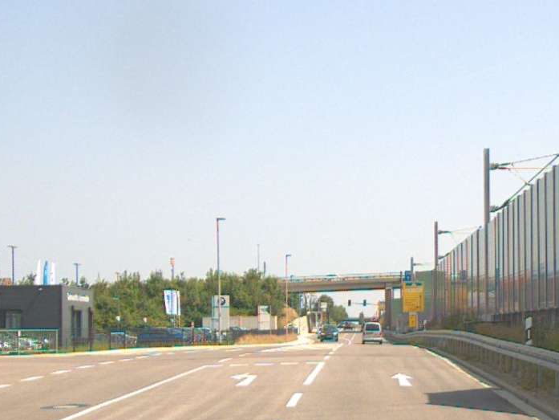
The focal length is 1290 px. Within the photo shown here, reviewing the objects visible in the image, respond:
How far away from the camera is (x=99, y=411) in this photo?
21037 millimetres

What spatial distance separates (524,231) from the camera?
2036 inches

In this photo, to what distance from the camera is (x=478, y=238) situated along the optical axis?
242ft

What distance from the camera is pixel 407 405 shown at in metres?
21.1

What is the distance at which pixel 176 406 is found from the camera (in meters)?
21.6

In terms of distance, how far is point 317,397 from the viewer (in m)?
22.9

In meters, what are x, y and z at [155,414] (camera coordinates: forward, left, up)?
(19.97, 1.91, -3.01)

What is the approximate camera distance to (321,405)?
21.1 meters

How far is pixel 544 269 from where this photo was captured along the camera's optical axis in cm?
4550

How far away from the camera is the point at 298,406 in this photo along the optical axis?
68.3ft
